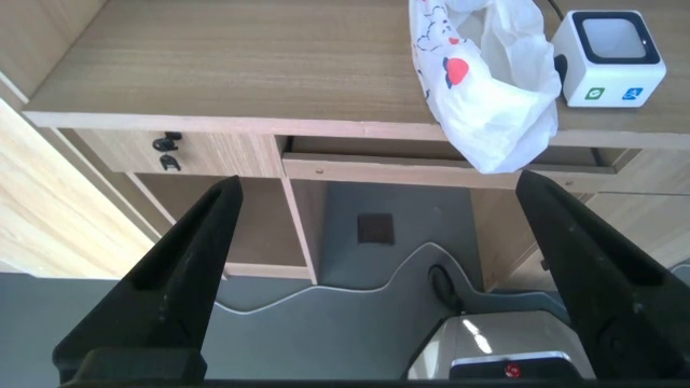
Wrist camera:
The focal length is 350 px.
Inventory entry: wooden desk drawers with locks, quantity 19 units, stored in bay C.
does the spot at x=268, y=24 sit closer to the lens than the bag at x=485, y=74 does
No
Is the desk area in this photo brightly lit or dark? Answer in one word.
Bright
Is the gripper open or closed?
The gripper is open.
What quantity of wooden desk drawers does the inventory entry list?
The entry lists 19 units.
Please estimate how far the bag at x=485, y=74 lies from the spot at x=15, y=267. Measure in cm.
119.3 cm
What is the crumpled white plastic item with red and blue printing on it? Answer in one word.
Bag
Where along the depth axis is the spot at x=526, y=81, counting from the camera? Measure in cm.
37.7 cm
